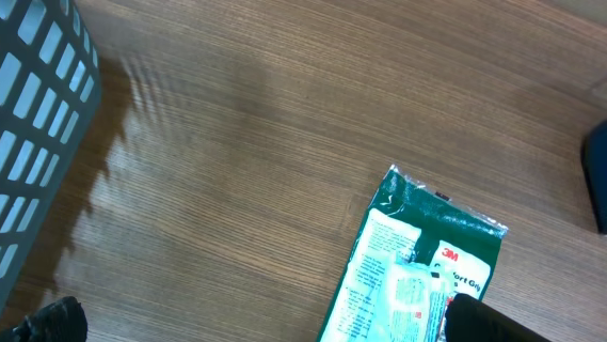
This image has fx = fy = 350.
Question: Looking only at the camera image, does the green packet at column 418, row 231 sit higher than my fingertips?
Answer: yes

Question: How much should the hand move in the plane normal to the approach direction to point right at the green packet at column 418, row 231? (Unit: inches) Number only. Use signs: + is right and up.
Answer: [5.6, -4.0]

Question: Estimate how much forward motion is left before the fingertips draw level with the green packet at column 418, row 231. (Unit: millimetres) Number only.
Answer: 204

